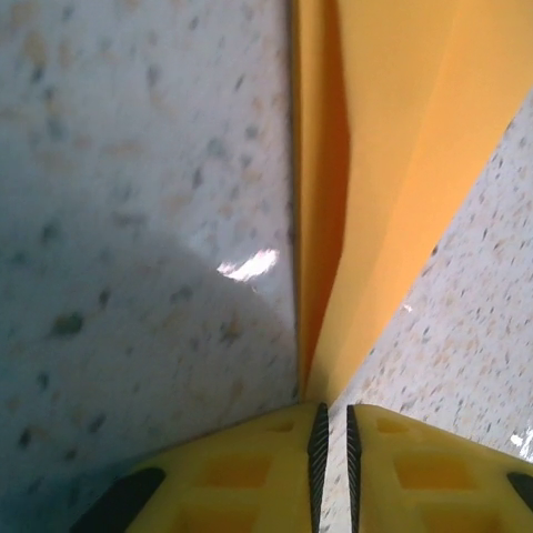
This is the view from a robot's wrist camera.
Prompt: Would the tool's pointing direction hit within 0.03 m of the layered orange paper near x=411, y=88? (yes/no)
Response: No

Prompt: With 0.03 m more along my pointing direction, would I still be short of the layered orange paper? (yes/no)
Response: No

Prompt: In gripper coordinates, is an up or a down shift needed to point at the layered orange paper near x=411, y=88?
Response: Up

